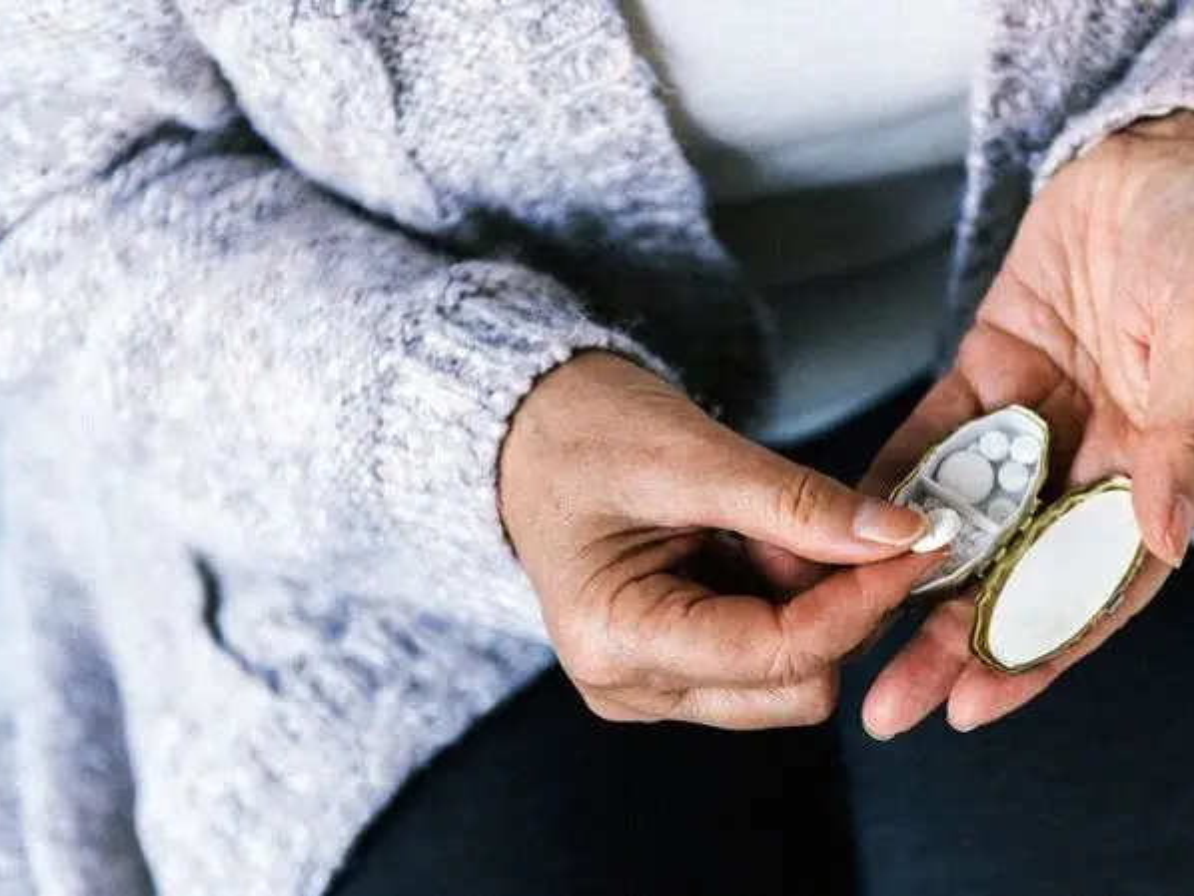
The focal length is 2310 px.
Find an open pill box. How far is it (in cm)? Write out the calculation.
Pixel: (1023, 539)
Endpoints: (957, 430), (1081, 637)
Span in pixels = sqrt((1081 - 957)**2 + (637 - 430)**2) = 241 px
Physical span ~ 5.5 cm
Distance from the camera = focal length * physical span / span in pixels = 2310 * 5.5 / 241 = 52.7 cm
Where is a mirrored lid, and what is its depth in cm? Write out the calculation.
Pixel: (1059, 577)
Endpoints: (985, 661), (1131, 483)
Span in pixels = sqrt((1131 - 985)**2 + (661 - 483)**2) = 230 px
Physical span ~ 5.3 cm
Distance from the camera = focal length * physical span / span in pixels = 2310 * 5.3 / 230 = 53.2 cm
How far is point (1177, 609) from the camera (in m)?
0.594
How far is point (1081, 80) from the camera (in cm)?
57.8
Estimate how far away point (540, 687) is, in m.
0.602
